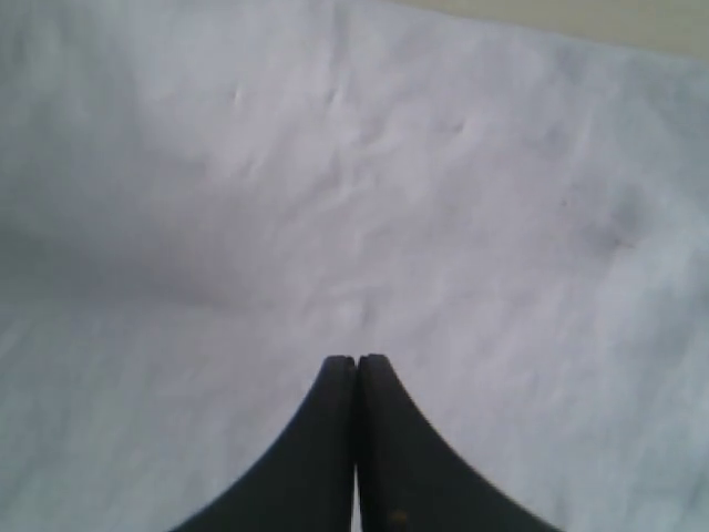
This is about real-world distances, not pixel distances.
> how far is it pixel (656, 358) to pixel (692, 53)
3.7 inches
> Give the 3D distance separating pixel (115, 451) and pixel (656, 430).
6.1 inches
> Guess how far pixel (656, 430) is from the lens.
5.7 inches
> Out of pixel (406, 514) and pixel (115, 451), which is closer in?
Pixel (406, 514)
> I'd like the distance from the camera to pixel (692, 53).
6.6 inches
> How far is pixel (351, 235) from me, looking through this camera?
6.8 inches
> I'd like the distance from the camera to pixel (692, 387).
5.8 inches
